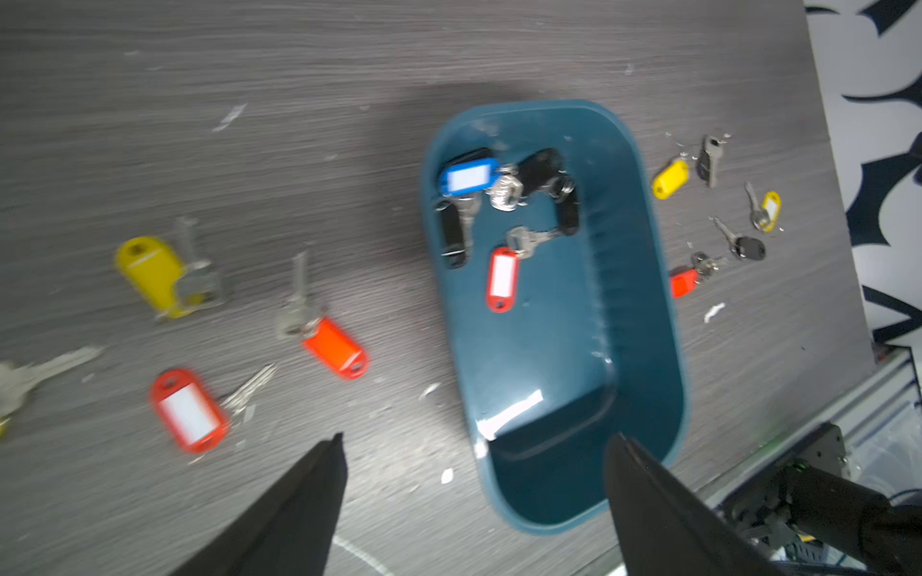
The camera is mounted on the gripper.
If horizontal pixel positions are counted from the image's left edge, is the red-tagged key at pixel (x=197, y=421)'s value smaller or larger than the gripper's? smaller
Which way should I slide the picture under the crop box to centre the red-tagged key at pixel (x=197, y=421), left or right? right
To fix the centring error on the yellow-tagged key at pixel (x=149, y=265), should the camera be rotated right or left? left
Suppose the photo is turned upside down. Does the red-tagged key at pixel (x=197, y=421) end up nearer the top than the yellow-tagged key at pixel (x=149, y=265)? yes
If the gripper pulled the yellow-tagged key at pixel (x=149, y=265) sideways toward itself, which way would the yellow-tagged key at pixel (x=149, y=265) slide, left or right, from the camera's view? right
